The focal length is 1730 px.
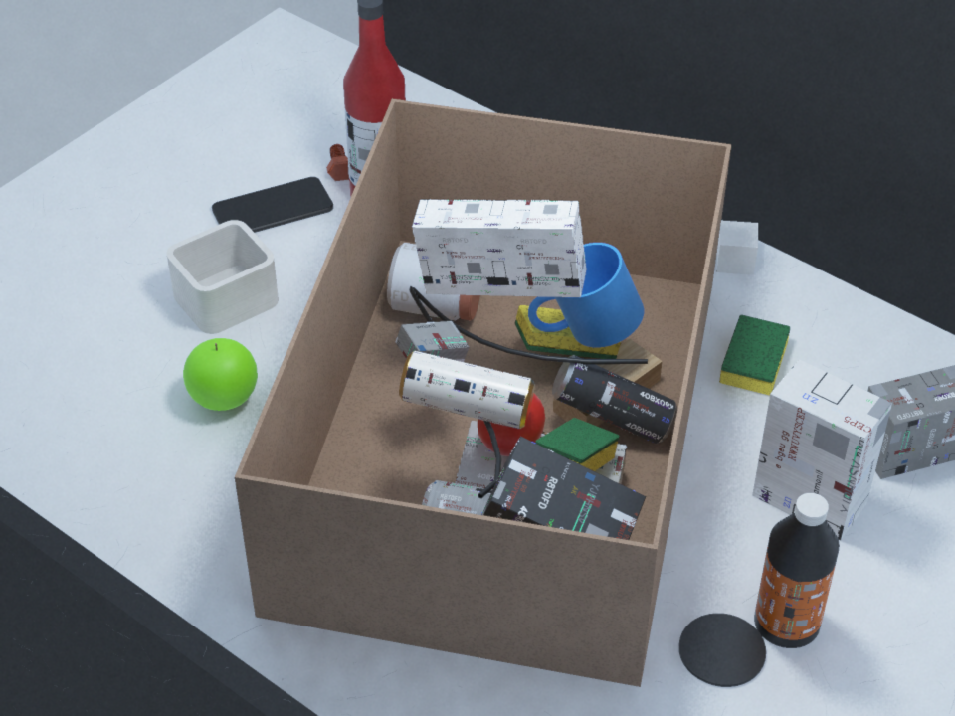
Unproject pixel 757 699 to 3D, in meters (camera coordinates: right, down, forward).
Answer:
(0.277, 0.338, 1.713)

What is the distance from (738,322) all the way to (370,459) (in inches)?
18.54

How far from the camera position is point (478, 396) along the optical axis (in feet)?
5.791

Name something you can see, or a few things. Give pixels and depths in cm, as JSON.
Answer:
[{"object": "block", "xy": [737, 248], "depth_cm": 212.0}, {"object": "can", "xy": [615, 400], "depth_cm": 190.0}]

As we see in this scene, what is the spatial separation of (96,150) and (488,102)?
2.138 feet

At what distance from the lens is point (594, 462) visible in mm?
1811

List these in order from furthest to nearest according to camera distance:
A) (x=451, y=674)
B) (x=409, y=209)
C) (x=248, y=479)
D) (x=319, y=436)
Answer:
(x=409, y=209) → (x=319, y=436) → (x=451, y=674) → (x=248, y=479)

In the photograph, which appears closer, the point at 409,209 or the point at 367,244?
the point at 367,244

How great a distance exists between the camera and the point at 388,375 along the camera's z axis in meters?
2.021

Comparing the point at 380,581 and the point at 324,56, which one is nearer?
the point at 380,581

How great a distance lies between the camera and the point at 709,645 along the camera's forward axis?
1.753 m

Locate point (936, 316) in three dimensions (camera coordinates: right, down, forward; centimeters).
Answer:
(62.1, -5.6, 234.3)

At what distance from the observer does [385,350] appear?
2.050m

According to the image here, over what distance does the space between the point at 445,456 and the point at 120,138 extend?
726mm

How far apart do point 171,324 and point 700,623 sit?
0.742 meters

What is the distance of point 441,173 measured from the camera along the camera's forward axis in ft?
6.876

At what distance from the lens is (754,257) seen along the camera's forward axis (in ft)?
6.979

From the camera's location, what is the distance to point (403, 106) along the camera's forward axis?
2036 millimetres
